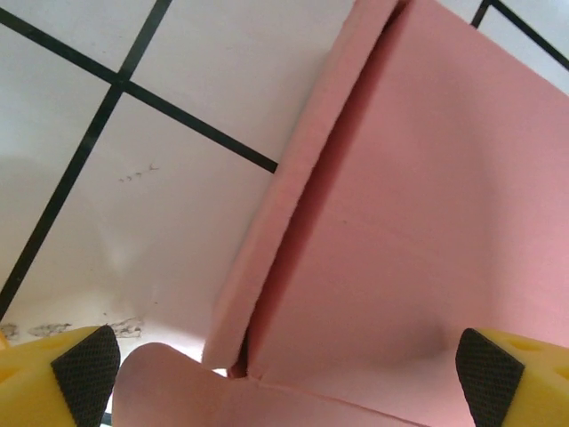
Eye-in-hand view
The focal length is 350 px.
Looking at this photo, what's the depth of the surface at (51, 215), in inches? Roughly 4.2 inches from the viewpoint.
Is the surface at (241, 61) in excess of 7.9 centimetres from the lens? yes
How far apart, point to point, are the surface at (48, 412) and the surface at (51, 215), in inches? I get 2.3 inches.
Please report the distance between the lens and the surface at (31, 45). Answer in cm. Maybe 10.1 centimetres.
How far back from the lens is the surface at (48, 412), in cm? It's 6.9 centimetres away.
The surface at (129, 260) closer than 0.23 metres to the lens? yes
